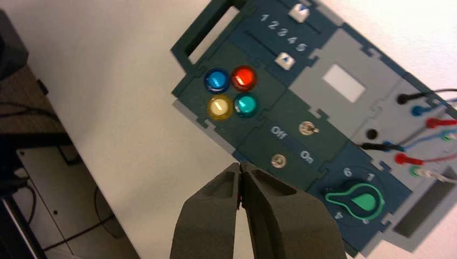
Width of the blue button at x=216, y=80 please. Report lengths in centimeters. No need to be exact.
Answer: In reality, the blue button at x=216, y=80 is 3cm wide.
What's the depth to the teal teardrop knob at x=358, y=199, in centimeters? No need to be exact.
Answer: From the lens, the teal teardrop knob at x=358, y=199 is about 26cm away.
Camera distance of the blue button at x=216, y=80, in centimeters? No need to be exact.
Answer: Seen from the camera, the blue button at x=216, y=80 lies at a depth of 28cm.
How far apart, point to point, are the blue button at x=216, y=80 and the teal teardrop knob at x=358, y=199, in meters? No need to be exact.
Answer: The estimated distance from the teal teardrop knob at x=358, y=199 to the blue button at x=216, y=80 is 0.22m.
